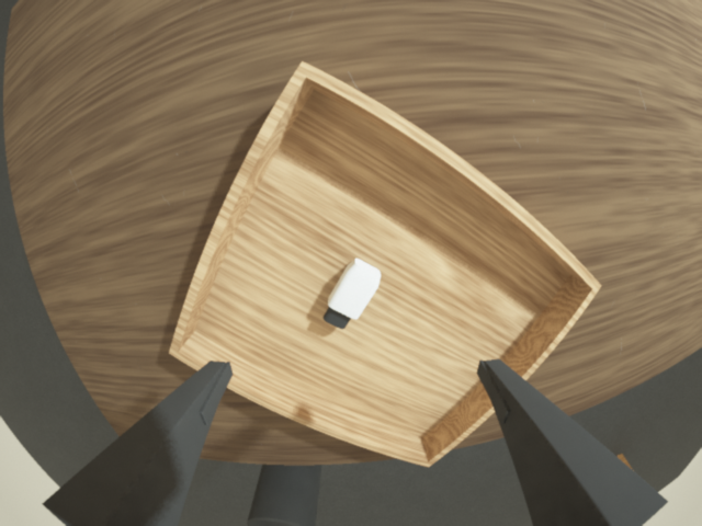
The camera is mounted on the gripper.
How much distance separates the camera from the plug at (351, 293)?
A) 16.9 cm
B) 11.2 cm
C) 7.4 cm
A)
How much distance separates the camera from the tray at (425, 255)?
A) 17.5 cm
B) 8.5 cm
A)
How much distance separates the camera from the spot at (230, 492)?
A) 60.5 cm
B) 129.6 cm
B)
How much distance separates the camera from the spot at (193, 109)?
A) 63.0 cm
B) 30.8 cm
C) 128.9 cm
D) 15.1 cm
D)
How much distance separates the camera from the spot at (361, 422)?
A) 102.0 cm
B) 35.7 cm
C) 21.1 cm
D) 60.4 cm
C)
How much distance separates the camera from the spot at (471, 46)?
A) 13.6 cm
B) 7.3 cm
A)
